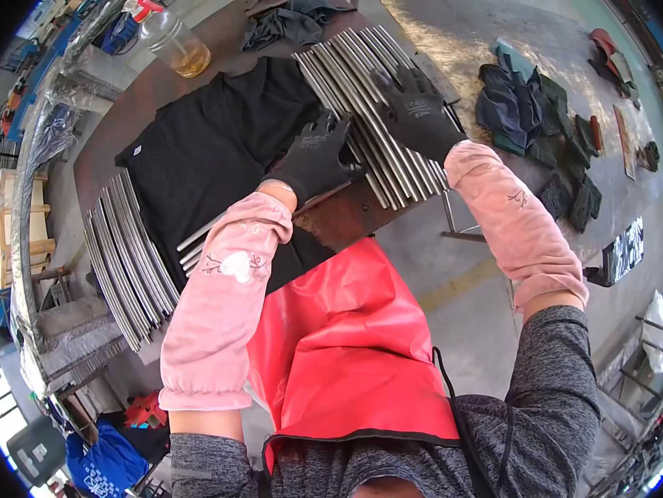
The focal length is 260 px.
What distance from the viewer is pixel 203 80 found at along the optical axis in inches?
15.66

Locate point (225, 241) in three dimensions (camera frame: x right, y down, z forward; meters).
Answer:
(-0.110, -0.008, 0.251)

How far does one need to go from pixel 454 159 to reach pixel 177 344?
14.75 inches

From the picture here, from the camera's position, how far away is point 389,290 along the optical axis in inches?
18.40

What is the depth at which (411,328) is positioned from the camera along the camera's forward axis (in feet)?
1.445

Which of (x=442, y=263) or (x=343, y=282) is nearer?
(x=343, y=282)

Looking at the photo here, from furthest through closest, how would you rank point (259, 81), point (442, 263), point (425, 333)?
point (442, 263) > point (425, 333) > point (259, 81)

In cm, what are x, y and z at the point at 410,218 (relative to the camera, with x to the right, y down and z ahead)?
(34.4, -13.4, 106.9)

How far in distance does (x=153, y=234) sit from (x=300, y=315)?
0.375m

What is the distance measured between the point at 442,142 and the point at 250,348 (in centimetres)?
50.6

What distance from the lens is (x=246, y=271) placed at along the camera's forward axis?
0.830ft

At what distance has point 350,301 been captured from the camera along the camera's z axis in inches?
20.02

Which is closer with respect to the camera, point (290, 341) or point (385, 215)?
point (385, 215)

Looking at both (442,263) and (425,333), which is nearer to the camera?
(425,333)

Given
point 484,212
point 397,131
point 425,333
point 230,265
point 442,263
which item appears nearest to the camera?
point 230,265

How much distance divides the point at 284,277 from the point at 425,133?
319 millimetres

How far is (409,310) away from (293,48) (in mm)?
563

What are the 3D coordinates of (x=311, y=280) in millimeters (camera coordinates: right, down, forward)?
(-44, 69, 551)

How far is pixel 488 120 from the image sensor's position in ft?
1.161

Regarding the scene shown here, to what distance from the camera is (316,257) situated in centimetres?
42.8

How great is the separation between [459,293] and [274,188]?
1094 mm

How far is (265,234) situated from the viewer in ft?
0.881

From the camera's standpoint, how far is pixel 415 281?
3.671ft
